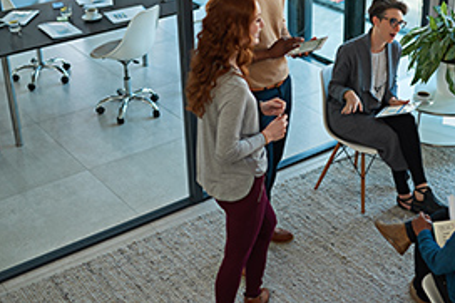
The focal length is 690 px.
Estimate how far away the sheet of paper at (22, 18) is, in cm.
355.5
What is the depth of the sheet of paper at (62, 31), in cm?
372.1
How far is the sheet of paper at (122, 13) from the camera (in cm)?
391.0
